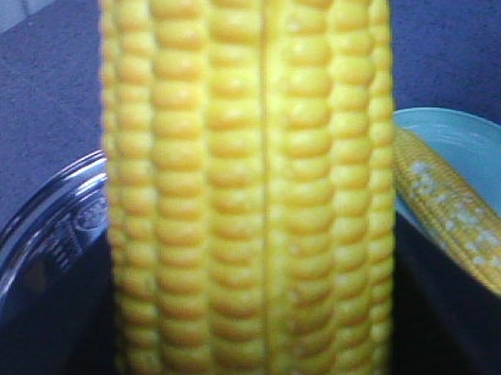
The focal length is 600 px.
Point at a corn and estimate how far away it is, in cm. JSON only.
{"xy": [246, 69], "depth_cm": 8.0}
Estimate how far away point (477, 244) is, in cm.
44.8
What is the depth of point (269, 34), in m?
0.080
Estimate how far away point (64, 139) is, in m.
0.584
